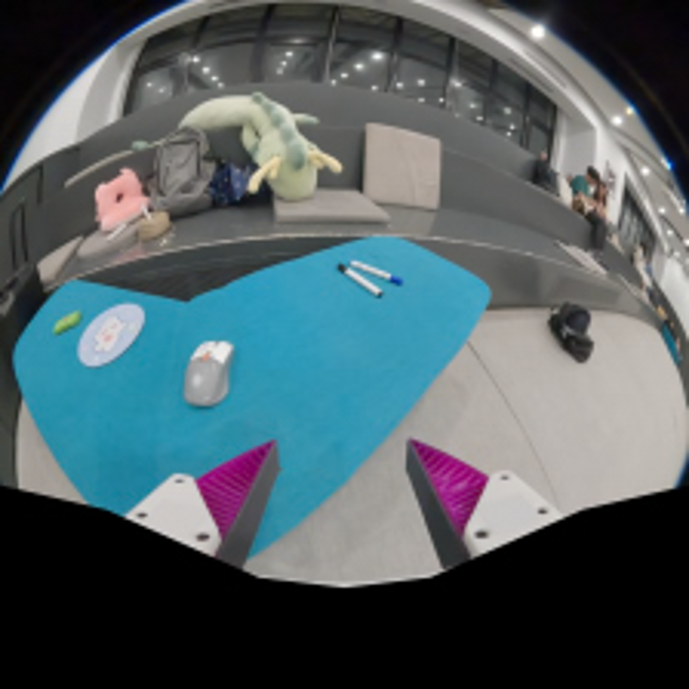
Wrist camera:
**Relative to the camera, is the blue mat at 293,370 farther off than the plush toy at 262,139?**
No

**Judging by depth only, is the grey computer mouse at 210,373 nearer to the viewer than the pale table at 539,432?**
Yes

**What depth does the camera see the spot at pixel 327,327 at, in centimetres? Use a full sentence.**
From the lens, the spot at pixel 327,327 is about 50.6 cm away.

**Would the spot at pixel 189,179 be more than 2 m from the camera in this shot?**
No

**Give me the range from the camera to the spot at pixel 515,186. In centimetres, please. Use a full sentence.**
From the lens, the spot at pixel 515,186 is about 147.6 cm away.

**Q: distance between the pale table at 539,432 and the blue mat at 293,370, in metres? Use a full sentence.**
Measured point to point, the pale table at 539,432 and the blue mat at 293,370 are 1.061 m apart.

